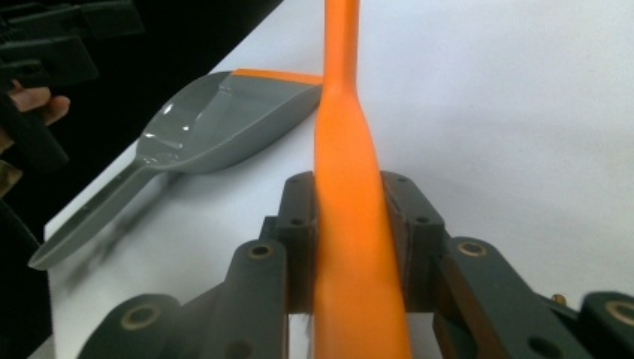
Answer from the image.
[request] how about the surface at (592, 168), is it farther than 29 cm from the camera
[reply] no
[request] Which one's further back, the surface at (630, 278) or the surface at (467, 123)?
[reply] the surface at (467, 123)
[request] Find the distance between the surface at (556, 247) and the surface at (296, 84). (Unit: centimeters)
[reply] 22.1 cm
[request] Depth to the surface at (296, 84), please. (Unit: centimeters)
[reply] 28.0 cm
